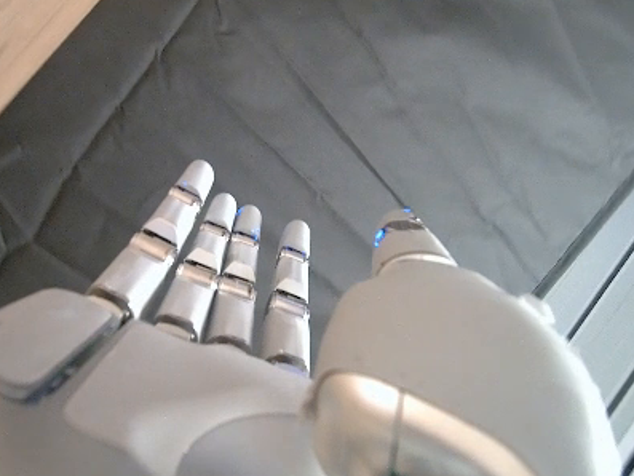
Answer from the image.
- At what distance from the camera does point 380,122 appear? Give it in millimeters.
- ~586 mm
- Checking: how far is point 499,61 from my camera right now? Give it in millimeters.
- ~660 mm
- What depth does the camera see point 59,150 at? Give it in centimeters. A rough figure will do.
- ~40 cm
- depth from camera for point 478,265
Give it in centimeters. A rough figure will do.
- ~72 cm
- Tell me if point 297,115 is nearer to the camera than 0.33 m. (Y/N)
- N
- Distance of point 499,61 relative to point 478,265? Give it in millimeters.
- ~317 mm
